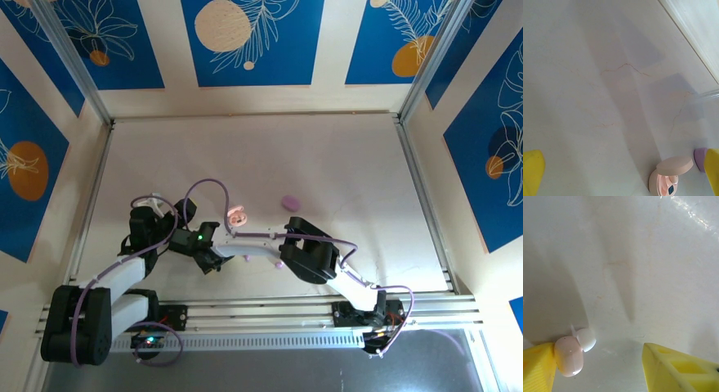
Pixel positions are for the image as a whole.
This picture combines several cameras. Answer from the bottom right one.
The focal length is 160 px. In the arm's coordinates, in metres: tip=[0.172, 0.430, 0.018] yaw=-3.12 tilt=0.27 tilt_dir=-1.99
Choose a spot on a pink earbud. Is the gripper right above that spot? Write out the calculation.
Pink earbud: pixel (569, 355)
Spot straight below the gripper: (599, 348)
Offset right in the image ≈ -0.017 m
Offset up in the image ≈ 0.001 m
Image right, in the arm's axes = (cos(yaw), sin(yaw)) = (cos(-3.12), sin(-3.12)) = (-1.000, -0.022)
Image up, in the arm's axes = (-sin(yaw), cos(yaw)) = (0.022, -1.000)
Move = offset right × image right + offset up × image up = -0.017 × (-1.000, -0.022) + 0.001 × (0.022, -1.000) = (0.017, -0.001) m
New position = tip + move = (0.172, 0.430) + (0.017, -0.001) = (0.189, 0.429) m
Length of the move = √(0.017² + (-0.001)²) = 0.017 m
Lined up (within 0.02 m)? 0.017 < 0.02, so yes
